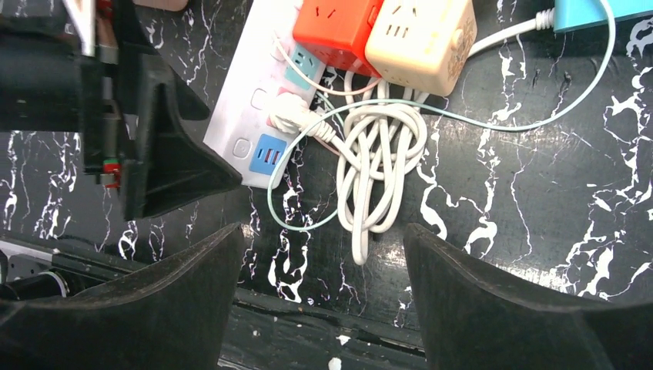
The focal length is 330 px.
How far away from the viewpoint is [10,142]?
0.47 m

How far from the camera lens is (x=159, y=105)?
0.17m

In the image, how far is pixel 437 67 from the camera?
21.5 cm

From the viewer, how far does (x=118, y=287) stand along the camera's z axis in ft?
0.25

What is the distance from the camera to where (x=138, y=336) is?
66 millimetres

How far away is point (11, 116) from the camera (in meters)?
0.17

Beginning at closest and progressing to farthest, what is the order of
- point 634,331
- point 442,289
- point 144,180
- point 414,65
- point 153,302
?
point 634,331
point 153,302
point 442,289
point 144,180
point 414,65

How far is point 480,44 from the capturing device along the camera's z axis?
0.28 metres

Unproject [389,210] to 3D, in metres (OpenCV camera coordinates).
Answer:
(0.056, 0.020, 0.299)

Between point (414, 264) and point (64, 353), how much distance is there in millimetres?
108

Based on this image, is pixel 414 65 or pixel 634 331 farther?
pixel 414 65

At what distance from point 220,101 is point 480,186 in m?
0.23

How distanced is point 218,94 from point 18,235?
1.219ft

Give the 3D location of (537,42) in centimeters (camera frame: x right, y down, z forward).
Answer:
(17.1, -11.9, 26.9)

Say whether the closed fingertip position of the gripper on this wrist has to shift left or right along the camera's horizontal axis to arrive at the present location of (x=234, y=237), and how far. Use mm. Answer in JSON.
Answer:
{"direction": "left", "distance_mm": 35}

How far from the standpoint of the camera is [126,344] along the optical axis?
6.2 centimetres

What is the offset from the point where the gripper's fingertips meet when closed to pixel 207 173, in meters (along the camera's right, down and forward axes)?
(-0.080, -0.029, 0.080)

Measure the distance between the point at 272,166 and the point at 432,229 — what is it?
0.15 m

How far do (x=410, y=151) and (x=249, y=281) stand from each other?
212 mm

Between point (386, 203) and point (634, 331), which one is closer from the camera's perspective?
point (634, 331)

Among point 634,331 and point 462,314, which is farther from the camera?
point 462,314

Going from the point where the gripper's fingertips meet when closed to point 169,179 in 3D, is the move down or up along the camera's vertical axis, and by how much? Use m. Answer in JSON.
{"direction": "up", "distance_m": 0.024}

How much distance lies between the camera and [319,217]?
329mm

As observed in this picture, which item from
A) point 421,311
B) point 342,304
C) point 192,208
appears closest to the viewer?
point 421,311

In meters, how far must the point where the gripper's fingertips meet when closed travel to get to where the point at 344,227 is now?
0.15

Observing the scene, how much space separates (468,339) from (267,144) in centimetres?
23.7

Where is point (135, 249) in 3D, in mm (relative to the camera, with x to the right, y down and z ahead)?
(-231, 73, 400)
